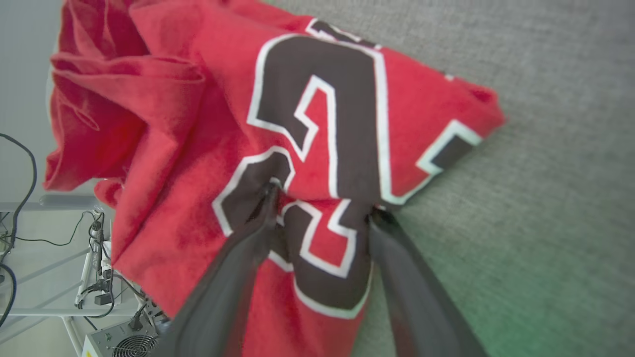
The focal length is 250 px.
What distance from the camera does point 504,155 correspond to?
0.073 metres

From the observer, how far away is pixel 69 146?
108mm

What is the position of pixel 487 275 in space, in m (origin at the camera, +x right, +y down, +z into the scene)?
(0.055, 0.032, 0.075)

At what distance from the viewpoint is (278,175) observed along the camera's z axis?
0.334 ft

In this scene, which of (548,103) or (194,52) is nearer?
(548,103)

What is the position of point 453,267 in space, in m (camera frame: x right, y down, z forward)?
(0.046, 0.031, 0.080)

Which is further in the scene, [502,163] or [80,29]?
[80,29]

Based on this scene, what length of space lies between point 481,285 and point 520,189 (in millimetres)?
33

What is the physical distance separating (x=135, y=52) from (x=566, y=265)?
18.5cm

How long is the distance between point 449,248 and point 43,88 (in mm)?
485

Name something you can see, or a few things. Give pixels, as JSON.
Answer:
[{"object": "fan-fronted box", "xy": [124, 341]}, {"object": "garment", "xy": [198, 124]}]

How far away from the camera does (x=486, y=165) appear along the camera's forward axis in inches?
2.96

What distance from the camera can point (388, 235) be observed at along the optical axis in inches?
3.06

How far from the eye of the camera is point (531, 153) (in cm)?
7.0

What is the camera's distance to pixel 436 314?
5.9 cm

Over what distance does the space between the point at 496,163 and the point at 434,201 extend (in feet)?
0.070

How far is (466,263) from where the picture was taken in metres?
0.078
